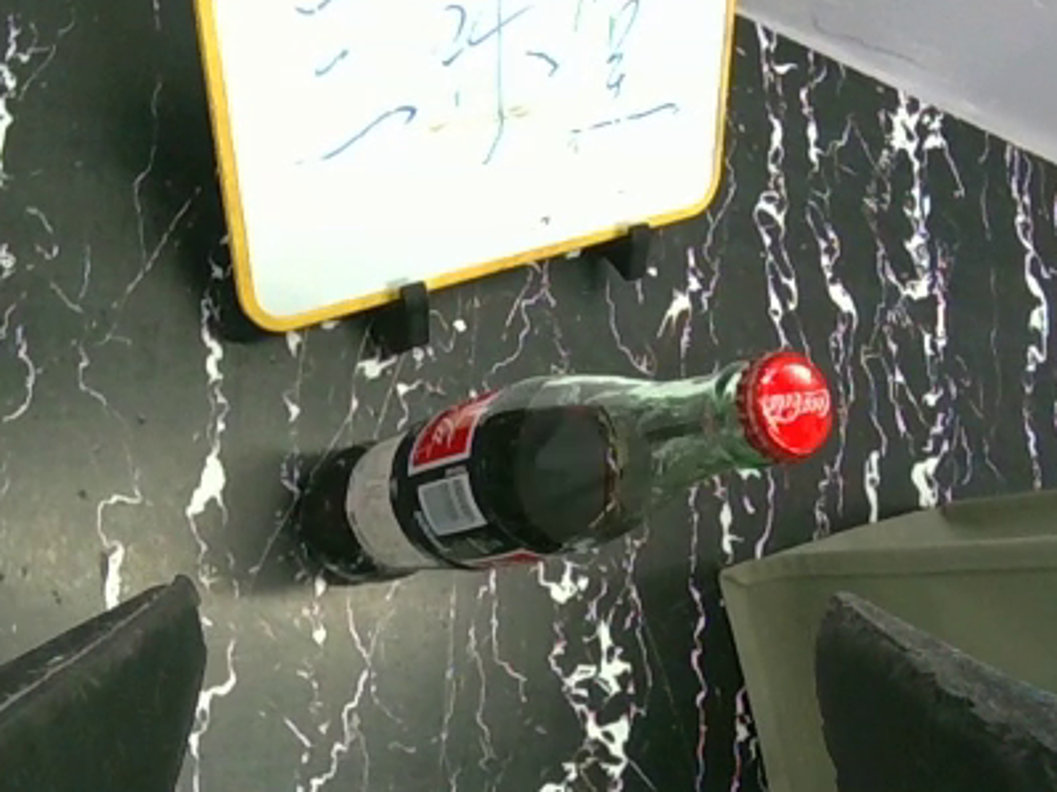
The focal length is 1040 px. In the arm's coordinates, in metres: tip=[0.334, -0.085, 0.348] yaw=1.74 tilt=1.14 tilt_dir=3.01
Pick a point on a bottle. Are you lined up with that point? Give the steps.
Bottle: pixel (544, 467)
Where the gripper would land if it went straight down: (88, 641)
Error right in the picture ≈ 0.094 m
Error up in the picture ≈ 0.051 m
Picture right, in the arm's axes = (cos(yaw), sin(yaw)) = (cos(1.74), sin(1.74)) = (-0.168, 0.986)
Picture up, in the arm's axes = (-sin(yaw), cos(yaw)) = (-0.986, -0.168)
Move = error right × picture right + error up × picture up = 0.094 × (-0.168, 0.986) + 0.051 × (-0.986, -0.168) = (-0.066, 0.084) m
Target = tip + move = (0.334, -0.085) + (-0.066, 0.084) = (0.268, -0.001) m
Distance to move = √((-0.066)² + 0.084²) = 0.107 m
Lined up (within 0.02 m)? 0.107 ≥ 0.02, so no
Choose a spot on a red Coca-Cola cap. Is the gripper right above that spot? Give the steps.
Red Coca-Cola cap: pixel (785, 403)
Where the gripper would land if it went straight down: (88, 641)
Error right in the picture ≈ 0.105 m
Error up in the picture ≈ 0.053 m
Picture right, in the arm's axes = (cos(yaw), sin(yaw)) = (cos(1.74), sin(1.74)) = (-0.168, 0.986)
Picture up, in the arm's axes = (-sin(yaw), cos(yaw)) = (-0.986, -0.168)
Move = error right × picture right + error up × picture up = 0.105 × (-0.168, 0.986) + 0.053 × (-0.986, -0.168) = (-0.070, 0.095) m
Target = tip + move = (0.334, -0.085) + (-0.070, 0.095) = (0.264, 0.010) m
Distance to move = √((-0.070)² + 0.095²) = 0.118 m
Lined up (within 0.02 m)? 0.118 ≥ 0.02, so no
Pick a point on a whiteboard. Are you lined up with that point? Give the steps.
Whiteboard: pixel (467, 30)
Where the gripper would land if it went straight down: (88, 641)
Error right in the picture ≈ 0.121 m
Error up in the picture ≈ 0.265 m
Picture right, in the arm's axes = (cos(yaw), sin(yaw)) = (cos(1.74), sin(1.74)) = (-0.168, 0.986)
Picture up, in the arm's axes = (-sin(yaw), cos(yaw)) = (-0.986, -0.168)
Move = error right × picture right + error up × picture up = 0.121 × (-0.168, 0.986) + 0.265 × (-0.986, -0.168) = (-0.282, 0.075) m
Target = tip + move = (0.334, -0.085) + (-0.282, 0.075) = (0.052, -0.010) m
Distance to move = √((-0.282)² + 0.075²) = 0.292 m
Lined up (within 0.02 m)? 0.292 ≥ 0.02, so no
